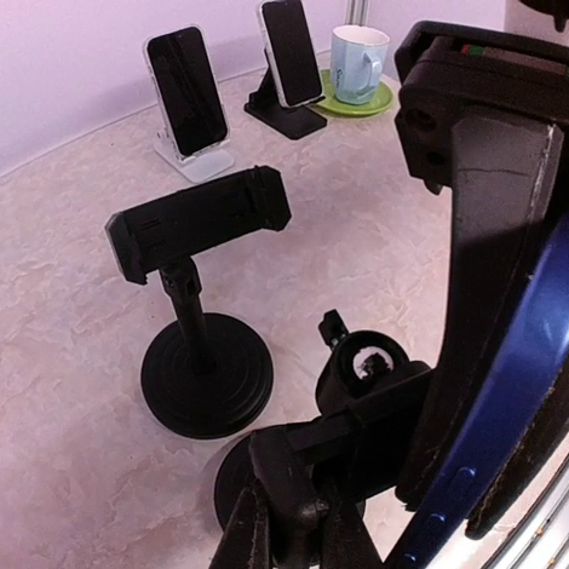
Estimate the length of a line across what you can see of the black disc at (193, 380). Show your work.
Real span ≈ 10.8 cm
Endpoints: (145, 393), (270, 361)
Span in the image = √((270 - 145)² + (393 - 361)²) = 129 px
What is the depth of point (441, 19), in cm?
64.6
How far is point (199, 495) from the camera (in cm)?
29.6
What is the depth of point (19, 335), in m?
0.37
